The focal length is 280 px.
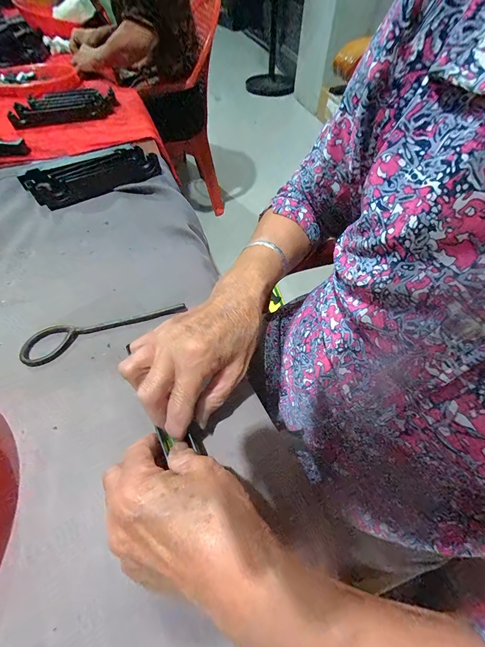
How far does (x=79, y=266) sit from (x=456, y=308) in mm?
410

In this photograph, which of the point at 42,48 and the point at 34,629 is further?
the point at 42,48

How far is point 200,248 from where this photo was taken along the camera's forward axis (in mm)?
394

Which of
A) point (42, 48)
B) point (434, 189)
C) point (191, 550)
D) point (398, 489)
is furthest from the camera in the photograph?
point (42, 48)

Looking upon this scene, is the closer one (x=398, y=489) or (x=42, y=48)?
(x=398, y=489)

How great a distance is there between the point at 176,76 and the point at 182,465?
124.6cm

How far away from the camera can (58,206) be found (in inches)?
17.46

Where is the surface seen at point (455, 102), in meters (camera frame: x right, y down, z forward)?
(0.120, -0.125, 0.156)

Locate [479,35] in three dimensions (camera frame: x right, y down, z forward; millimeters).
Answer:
(121, -147, 140)

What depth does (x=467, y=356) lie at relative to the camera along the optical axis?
0.502 ft

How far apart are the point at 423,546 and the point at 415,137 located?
13.74 inches

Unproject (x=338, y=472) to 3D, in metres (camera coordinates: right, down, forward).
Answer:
(0.098, 0.152, 0.282)

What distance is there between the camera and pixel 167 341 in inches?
8.40

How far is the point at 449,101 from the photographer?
6.21 inches

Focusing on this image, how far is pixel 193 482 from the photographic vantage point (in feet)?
0.53

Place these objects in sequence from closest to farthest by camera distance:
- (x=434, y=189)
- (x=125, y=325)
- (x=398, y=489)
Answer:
(x=434, y=189) < (x=398, y=489) < (x=125, y=325)

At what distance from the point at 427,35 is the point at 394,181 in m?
0.08

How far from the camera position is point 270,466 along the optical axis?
1.082 ft

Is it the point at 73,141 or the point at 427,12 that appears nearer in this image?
the point at 427,12

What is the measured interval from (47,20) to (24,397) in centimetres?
150.6

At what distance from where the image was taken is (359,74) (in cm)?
22.2

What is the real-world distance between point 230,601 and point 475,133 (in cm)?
26.3

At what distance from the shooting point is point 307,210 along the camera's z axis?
325mm
